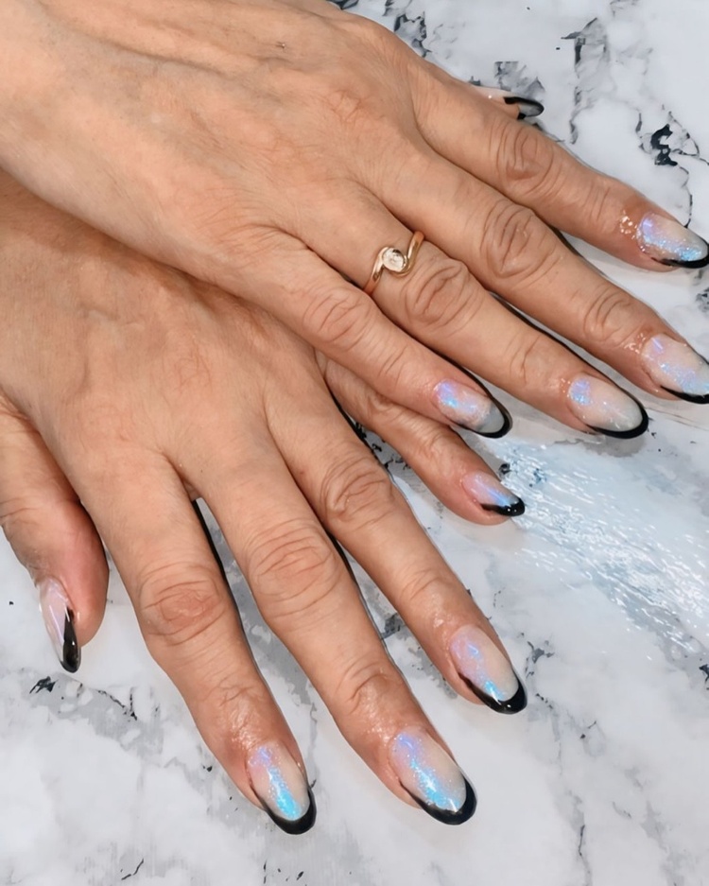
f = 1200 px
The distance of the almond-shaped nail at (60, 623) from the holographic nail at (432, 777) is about 3 inches.
